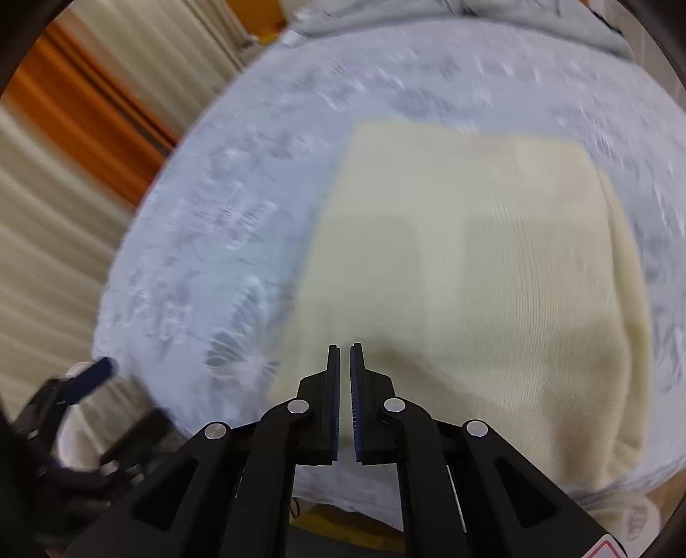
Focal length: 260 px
What's the as-the-crow-flies distance from the spot at (x=426, y=208) to the spot at (x=273, y=155)? [cm] Roughly is fine.
=> 25
How far does the camera sit from the spot at (x=383, y=113)? [cm] Roughly is fine.
=> 32
i need the depth for the spot at (x=243, y=179)
[cm] Roughly is fine.
=> 35
